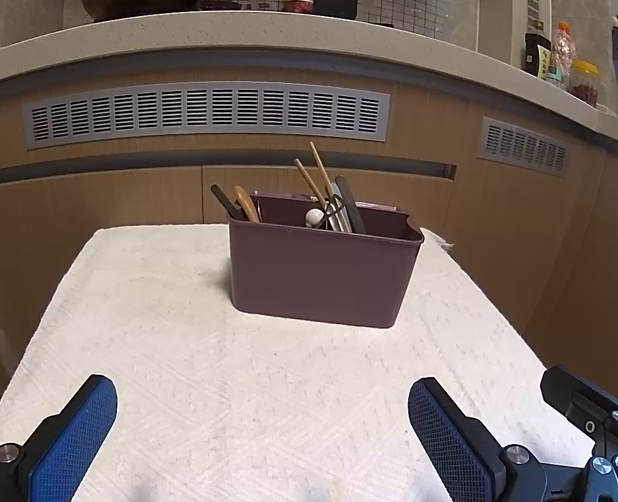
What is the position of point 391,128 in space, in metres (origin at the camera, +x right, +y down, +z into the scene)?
(0.139, -0.201, 0.544)

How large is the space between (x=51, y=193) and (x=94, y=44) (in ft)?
0.85

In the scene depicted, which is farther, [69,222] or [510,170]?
[510,170]

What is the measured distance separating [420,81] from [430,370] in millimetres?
444

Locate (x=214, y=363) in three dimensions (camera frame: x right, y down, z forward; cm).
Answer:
(-8.3, 10.0, 29.5)

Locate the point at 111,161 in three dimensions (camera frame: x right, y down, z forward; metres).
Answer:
(-0.308, -0.149, 0.485)

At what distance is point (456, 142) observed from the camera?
1.886 feet

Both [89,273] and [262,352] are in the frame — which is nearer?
[262,352]

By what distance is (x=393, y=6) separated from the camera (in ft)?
3.02

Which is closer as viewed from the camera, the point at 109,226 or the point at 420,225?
the point at 109,226

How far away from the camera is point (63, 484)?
2.29 inches

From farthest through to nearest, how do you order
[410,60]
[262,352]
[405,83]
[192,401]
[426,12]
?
[426,12] → [405,83] → [410,60] → [262,352] → [192,401]

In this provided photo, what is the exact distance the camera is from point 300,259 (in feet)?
1.09

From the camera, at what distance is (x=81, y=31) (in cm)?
35.1

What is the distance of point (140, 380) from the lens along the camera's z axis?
26.2 cm

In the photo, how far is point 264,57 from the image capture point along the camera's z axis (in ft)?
1.50

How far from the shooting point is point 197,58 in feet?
1.44

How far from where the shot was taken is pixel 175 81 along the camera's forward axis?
44.6 cm

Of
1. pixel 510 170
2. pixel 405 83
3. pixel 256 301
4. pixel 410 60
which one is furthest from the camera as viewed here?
pixel 510 170

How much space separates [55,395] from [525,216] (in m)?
0.86

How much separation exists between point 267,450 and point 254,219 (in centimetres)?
22.4

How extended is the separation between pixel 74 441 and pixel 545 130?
83.5cm

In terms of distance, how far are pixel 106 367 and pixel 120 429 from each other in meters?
0.07
